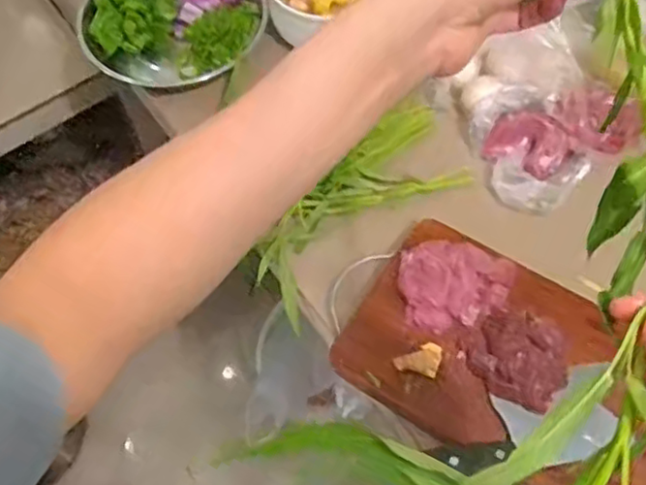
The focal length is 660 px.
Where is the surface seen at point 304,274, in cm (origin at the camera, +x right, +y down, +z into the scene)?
(-1.9, 3.4, 67.7)

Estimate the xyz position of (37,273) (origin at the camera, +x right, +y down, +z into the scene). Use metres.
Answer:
(-0.137, 0.015, 0.312)

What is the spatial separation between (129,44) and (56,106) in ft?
0.943

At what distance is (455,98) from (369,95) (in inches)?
18.26

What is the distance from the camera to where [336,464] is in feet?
4.470

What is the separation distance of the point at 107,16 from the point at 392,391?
553mm

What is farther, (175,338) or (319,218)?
(175,338)

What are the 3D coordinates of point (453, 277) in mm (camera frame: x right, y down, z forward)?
(118, 32, 599)

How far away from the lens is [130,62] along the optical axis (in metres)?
0.814

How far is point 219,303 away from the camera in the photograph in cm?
139.2

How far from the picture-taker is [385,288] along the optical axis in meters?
0.610

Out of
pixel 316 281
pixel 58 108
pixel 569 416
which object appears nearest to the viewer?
pixel 569 416

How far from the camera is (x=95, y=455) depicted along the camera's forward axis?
1.371 m

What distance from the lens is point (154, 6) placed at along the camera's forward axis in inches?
31.79

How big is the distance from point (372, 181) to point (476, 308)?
0.599 ft

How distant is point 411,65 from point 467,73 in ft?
1.533

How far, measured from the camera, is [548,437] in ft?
0.835

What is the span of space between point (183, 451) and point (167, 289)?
1198 millimetres

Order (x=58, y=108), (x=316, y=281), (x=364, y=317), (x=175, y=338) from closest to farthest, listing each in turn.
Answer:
(x=364, y=317)
(x=316, y=281)
(x=58, y=108)
(x=175, y=338)

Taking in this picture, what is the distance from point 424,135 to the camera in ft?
2.477

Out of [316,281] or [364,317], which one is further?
[316,281]

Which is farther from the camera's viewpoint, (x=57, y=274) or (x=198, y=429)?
(x=198, y=429)

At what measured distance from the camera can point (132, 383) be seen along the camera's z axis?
1371 mm
